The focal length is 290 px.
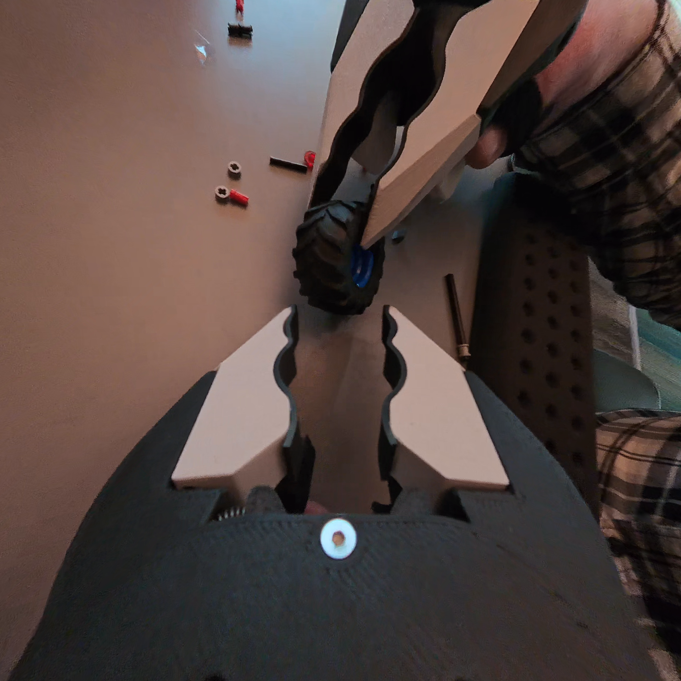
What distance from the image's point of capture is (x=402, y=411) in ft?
0.257

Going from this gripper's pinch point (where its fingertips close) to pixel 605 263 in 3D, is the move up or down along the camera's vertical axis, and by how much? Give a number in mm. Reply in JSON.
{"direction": "up", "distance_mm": 54}

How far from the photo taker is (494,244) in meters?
0.218

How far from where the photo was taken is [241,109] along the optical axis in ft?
0.604

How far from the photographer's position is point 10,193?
0.426 feet

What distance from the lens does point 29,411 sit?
11.3 cm

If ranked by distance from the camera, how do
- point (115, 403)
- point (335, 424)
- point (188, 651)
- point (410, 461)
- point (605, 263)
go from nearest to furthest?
1. point (188, 651)
2. point (410, 461)
3. point (115, 403)
4. point (335, 424)
5. point (605, 263)

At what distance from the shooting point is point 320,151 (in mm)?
133

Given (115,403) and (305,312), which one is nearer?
(115,403)

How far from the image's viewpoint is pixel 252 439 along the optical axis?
7.1cm

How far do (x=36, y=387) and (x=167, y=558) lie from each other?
119mm

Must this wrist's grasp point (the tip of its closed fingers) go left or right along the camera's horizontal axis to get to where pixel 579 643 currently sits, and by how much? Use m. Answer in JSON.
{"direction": "right", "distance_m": 0.032}

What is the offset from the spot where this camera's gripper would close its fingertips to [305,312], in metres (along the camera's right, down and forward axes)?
(-0.020, -0.001, 0.012)

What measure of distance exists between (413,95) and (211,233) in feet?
0.422

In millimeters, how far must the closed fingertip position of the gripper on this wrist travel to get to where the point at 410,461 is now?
97

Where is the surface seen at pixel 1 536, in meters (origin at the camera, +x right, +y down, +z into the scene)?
(-0.121, 0.070, 0.102)

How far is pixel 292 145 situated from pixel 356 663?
233 mm

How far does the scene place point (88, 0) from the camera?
16.7 cm

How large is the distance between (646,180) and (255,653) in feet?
1.046

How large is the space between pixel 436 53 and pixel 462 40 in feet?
0.102

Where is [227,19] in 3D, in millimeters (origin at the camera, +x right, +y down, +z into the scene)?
(-79, -224, 199)

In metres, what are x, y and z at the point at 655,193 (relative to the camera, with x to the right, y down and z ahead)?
(0.224, -0.105, 0.204)

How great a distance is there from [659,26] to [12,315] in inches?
13.42

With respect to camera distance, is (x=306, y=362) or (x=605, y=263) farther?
(x=605, y=263)

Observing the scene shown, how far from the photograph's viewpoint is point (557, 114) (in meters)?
0.167

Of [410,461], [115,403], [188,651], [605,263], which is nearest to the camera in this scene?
[188,651]
